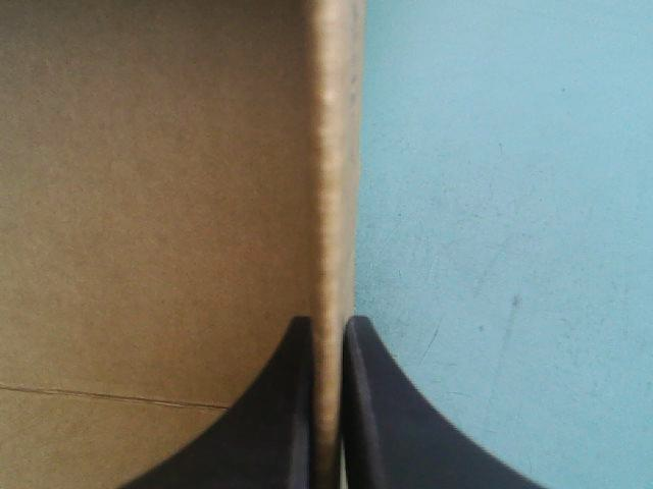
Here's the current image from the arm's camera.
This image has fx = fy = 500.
Depth of point <305, 387> from the viewer?
[A] 2.8cm
[B] 5.0cm
[C] 8.8cm
=> C
Depth to point <384, 394>, please.
[A] 8.5cm
[B] 16.3cm
[C] 31.4cm
=> A
Point <639, 416> from point <594, 183>, distance?
[A] 10.7cm
[B] 19.3cm
=> B
How far does point <612, 75> lie from the point of view of this shot?
[A] 23.7cm
[B] 11.4cm
[C] 49.1cm
=> C
I need to know which is nearer the camera, point <639, 416> or point <585, 137>.
[A] point <639, 416>
[B] point <585, 137>
=> A
